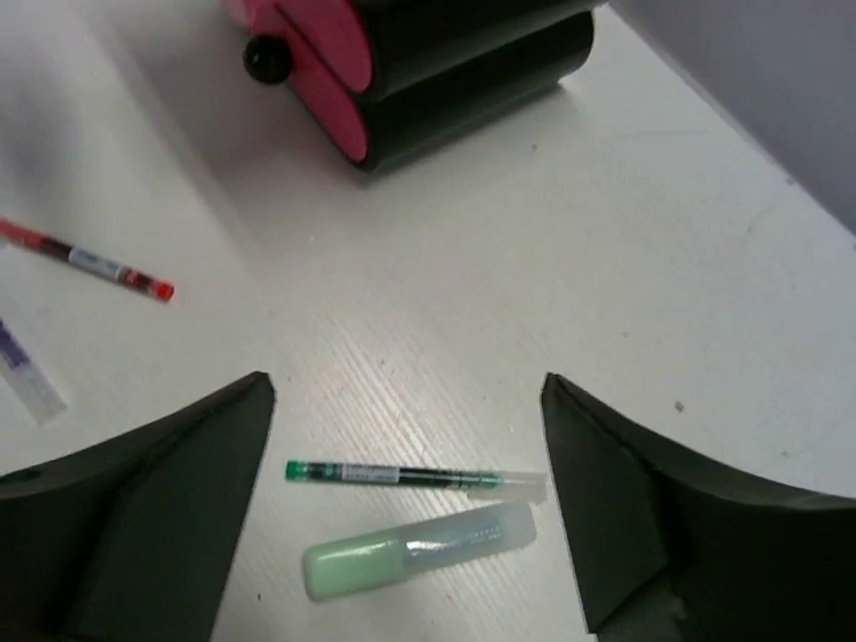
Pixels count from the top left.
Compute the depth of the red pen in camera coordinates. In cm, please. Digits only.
29.6

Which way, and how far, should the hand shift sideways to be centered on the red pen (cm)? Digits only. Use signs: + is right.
-18.9

